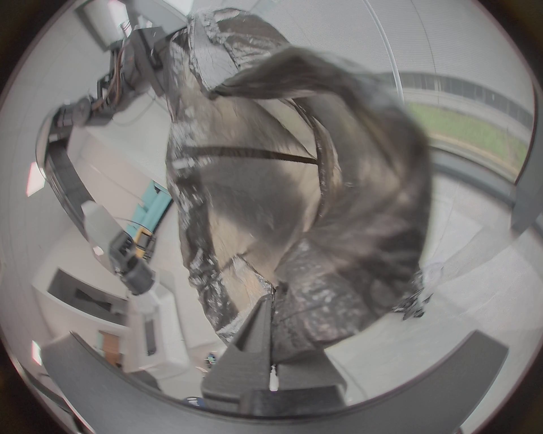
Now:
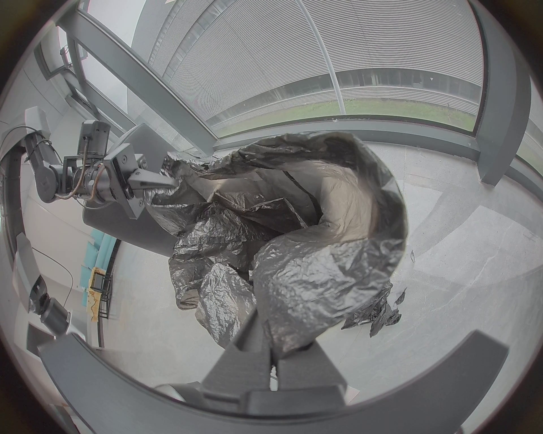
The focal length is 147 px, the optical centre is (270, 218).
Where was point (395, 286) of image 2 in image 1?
[426, 289]
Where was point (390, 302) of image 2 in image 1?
[420, 300]
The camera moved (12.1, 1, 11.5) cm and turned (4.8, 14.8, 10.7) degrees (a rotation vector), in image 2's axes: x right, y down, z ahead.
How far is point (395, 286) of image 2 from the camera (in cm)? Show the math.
Match in image 1: (426, 289)
Lens distortion: too large to triangulate
Estimated depth ~ 19.3 cm
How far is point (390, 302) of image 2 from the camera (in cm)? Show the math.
Match in image 1: (420, 300)
Lens distortion: too large to triangulate
Estimated depth ~ 19.4 cm
